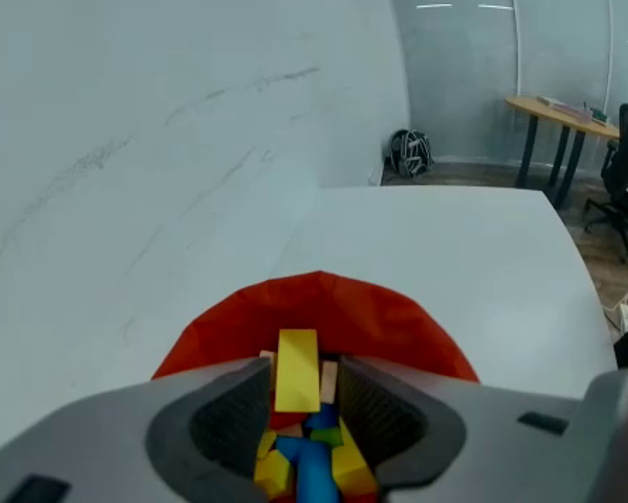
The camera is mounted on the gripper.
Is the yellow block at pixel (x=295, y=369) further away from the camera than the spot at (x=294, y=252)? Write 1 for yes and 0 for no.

0

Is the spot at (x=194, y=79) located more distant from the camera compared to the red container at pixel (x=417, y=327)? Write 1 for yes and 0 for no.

1

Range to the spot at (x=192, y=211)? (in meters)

0.243 meters

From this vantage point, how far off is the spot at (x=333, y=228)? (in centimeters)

46.2 centimeters

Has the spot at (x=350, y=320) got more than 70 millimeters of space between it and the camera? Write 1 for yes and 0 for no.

1

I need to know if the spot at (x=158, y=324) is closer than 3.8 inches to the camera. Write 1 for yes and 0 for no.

0

